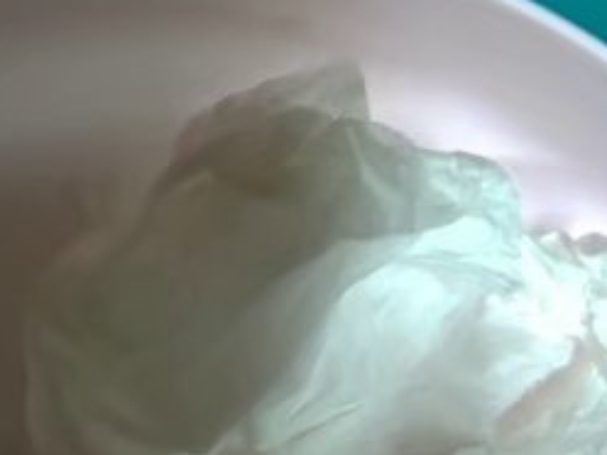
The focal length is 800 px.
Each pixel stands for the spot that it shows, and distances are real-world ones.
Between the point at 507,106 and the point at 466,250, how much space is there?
20mm

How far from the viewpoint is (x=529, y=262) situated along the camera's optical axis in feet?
0.366

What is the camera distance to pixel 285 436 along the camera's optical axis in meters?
0.102

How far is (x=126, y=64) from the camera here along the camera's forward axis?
101 mm

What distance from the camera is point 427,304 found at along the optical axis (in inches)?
4.20

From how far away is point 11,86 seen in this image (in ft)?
0.319

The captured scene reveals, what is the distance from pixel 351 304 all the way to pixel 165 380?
0.025 m

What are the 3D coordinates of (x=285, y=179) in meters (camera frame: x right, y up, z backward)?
(-0.003, 0.006, -0.103)

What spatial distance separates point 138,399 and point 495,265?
0.050 m

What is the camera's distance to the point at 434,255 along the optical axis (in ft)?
0.348

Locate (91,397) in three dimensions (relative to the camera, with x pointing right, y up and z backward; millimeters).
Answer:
(-27, -22, -98)

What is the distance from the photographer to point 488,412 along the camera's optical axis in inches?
4.37

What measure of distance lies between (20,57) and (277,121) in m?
0.033

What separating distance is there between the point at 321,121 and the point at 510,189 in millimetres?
28

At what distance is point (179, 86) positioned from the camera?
0.104 metres

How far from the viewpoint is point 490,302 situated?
0.109 metres

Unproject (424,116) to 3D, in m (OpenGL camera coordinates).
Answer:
(0.015, 0.015, -0.111)
